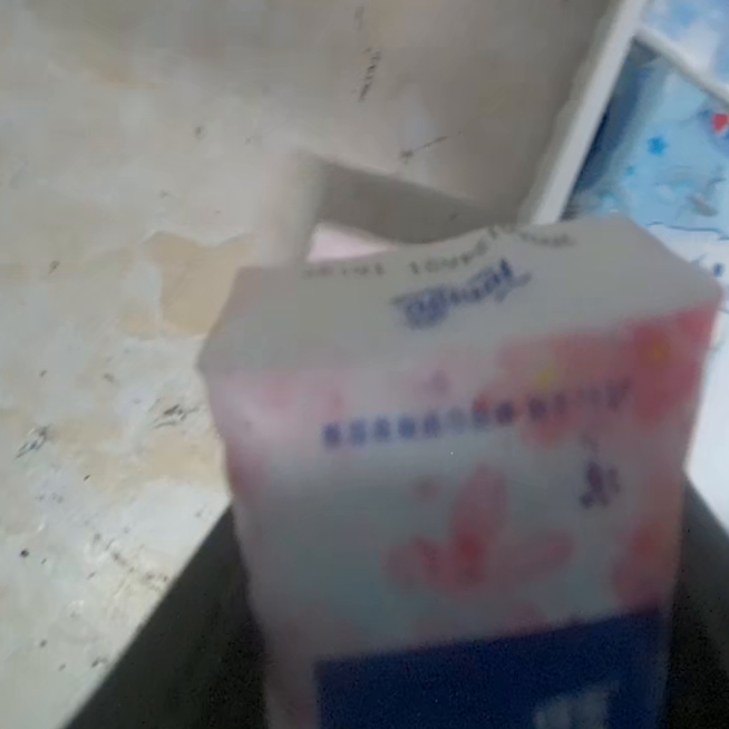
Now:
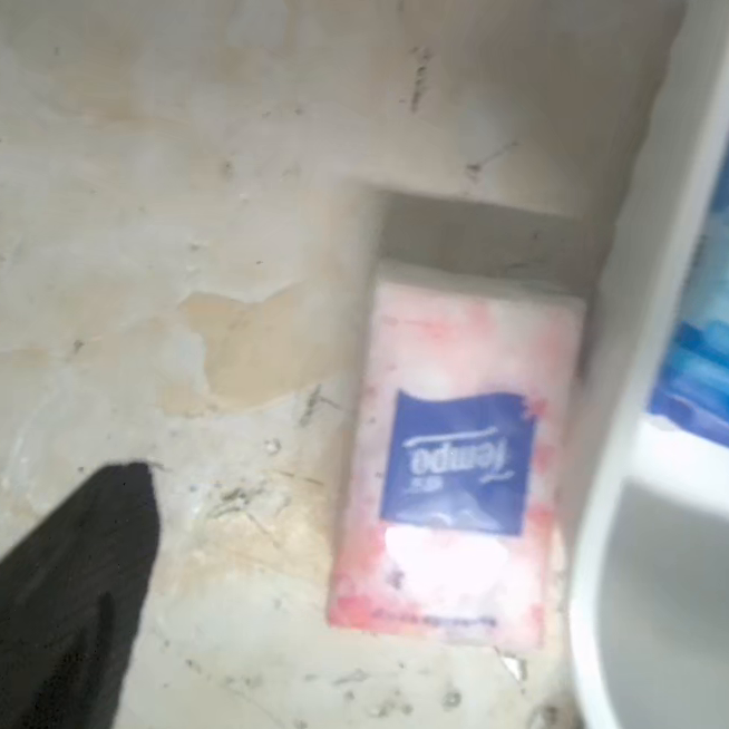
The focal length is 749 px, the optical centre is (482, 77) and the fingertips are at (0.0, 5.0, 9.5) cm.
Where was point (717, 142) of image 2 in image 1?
[587, 126]
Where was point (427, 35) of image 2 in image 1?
[379, 40]
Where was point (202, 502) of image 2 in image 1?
[144, 414]
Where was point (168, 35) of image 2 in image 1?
[164, 14]
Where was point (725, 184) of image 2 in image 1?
[593, 161]
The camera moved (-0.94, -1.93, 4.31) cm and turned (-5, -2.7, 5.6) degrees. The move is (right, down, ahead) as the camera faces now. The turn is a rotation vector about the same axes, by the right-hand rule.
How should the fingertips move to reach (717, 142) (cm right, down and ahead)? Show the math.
Same point in image 1: (587, 126)
Lens distortion: small
Corrected for the turn = (587, 126) rotated by (5, 2.7, -5.6) degrees = (624, 49)
Shift in x = 624 - 717 = -93 px
Pixels from centre = 624 - 482 = 142 px
Depth = (focal length * move right - pixels from centre * move ahead) / shift = (749 * (-0.94) - 142 * 4.31) / (-93) = (-704.06 - 612.02) / (-93) = -1316.08 / (-93) = 14.2 cm
Right of the camera = (x - centre x) * depth / focal length = (717 - 482) * 14.2 / 749 = 4.5 cm
Down from the camera = (y - centre y) * depth / focal length = (142 - 77) * 14.2 / 749 = 1.2 cm
From the fingertips = (right, down, depth) - fingertips = (4.5, 1.2, 14.2) - (0.0, 5.0, 9.5) = (4.5, -3.8, 4.7) cm
Would closing now pinch that exact spot? no
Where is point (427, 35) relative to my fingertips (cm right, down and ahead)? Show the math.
Same point in image 1: (379, 40)
Lens distortion: small
Corrected for the turn = (379, 40) rotated by (5, 2.7, -5.6) degrees = (408, -17)
Shift in y = -17 - 35 = -52 px
Pixels from centre = -17 - 77 = -94 px
Depth = (focal length * move down - pixels from centre * move ahead) / shift = (749 * (-1.93) - (-94) * 4.31) / (-52) = (-1445.57 - (-405.14)) / (-52) = -1040.43 / (-52) = 20.0 cm
Right of the camera = (x - centre x) * depth / focal length = (427 - 482) * 20.0 / 749 = -1.5 cm
Down from the camera = (y - centre y) * depth / focal length = (35 - 77) * 20.0 / 749 = -1.1 cm
From the fingertips = (right, down, depth) - fingertips = (-1.5, -1.1, 20.0) - (0.0, 5.0, 9.5) = (-1.5, -6.1, 10.5) cm
Would closing now pinch that exact spot? no
